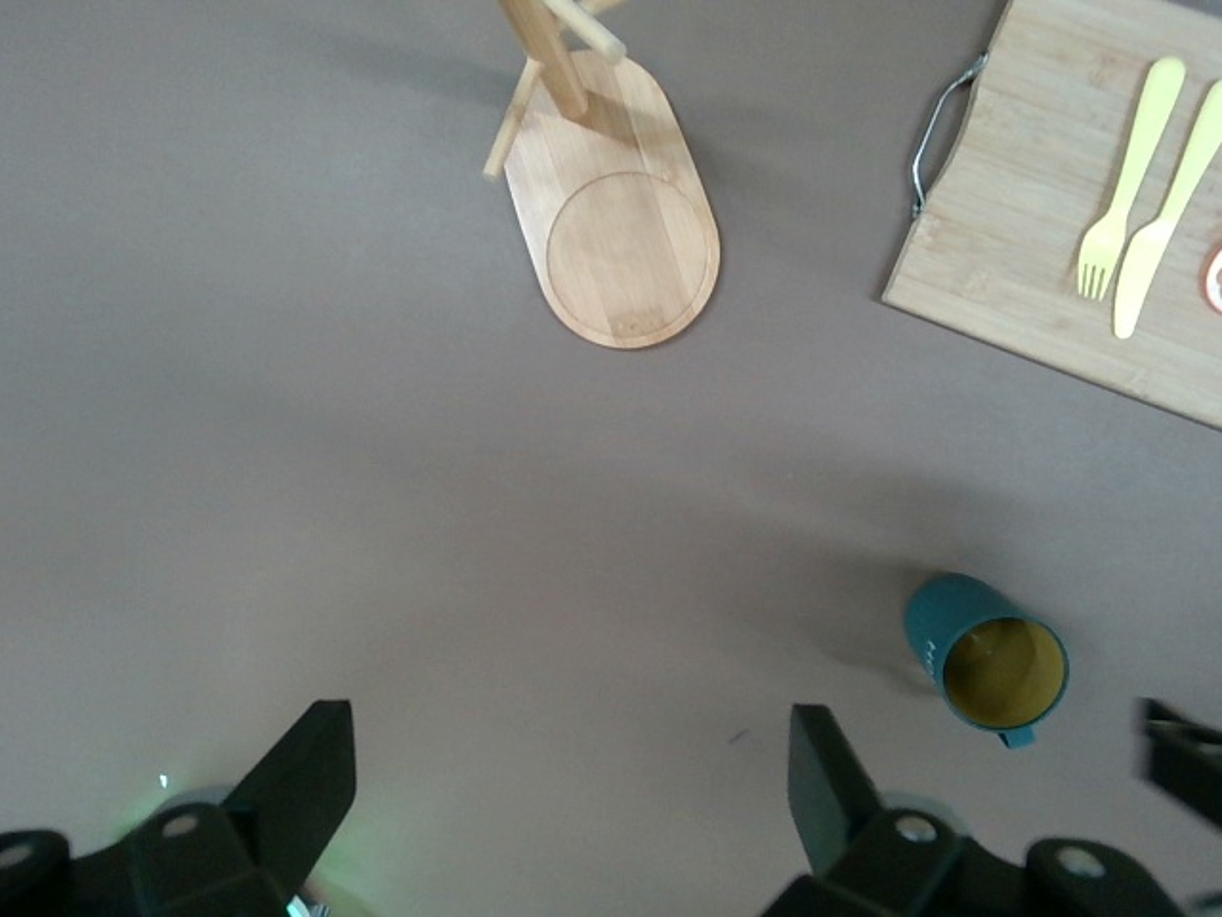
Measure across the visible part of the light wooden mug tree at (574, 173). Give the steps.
Physical span ≈ 13.1 cm
Opposite edges: (514, 201), (677, 126)
Span in pixels = √((677 - 514)² + (201 - 126)²) = 179 px
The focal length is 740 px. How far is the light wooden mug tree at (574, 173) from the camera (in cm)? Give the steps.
Distance from the camera = focal length × physical span / span in pixels = 740 × 13.1 / 179 = 54.2 cm
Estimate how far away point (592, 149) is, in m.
0.541
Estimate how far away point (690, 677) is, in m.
0.602
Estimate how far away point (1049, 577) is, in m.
0.561
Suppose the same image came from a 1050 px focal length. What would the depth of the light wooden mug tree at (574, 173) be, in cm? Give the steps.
Distance from the camera = focal length × physical span / span in pixels = 1050 × 13.1 / 179 = 76.8 cm
